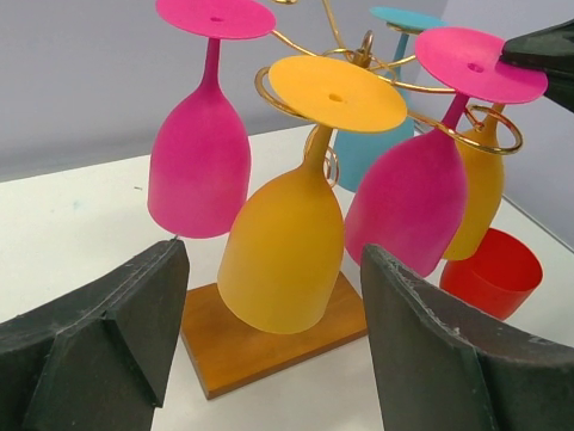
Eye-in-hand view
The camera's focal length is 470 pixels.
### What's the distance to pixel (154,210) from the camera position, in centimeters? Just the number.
37.2

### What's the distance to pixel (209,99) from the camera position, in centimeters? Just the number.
32.4

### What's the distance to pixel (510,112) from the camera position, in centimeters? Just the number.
84.7

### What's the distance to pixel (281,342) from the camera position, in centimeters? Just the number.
50.4

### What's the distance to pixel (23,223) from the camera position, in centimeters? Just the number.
57.9

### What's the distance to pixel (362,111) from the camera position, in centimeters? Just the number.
23.3

